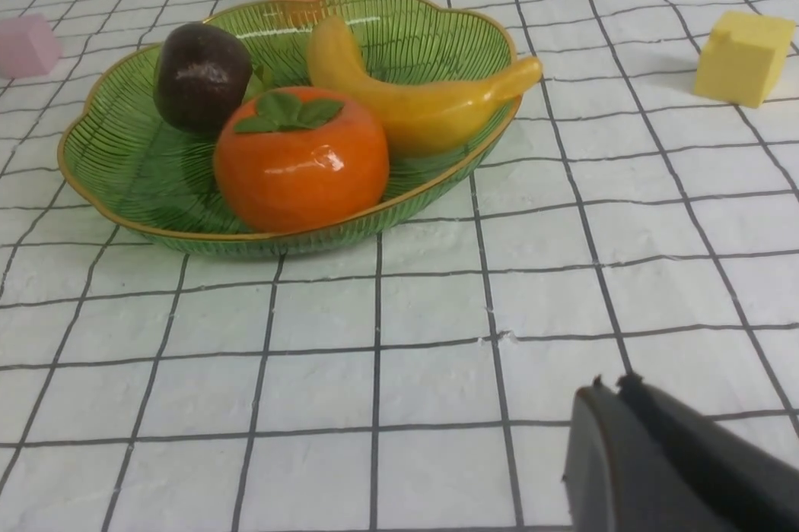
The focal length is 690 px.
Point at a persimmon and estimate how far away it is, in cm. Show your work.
Location: (303, 149)
Edge pixels: (215, 174), (385, 140)
Size in the image = sqrt((385 - 215)^2 + (174 - 140)^2) = 173 px
Actual size ≈ 7.9 cm
Distance from the camera = focal length * actual size / size in the image = 690 * 7.9 / 173 = 31.5 cm
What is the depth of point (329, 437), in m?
0.26
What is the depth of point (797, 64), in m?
0.39
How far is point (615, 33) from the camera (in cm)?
44.8
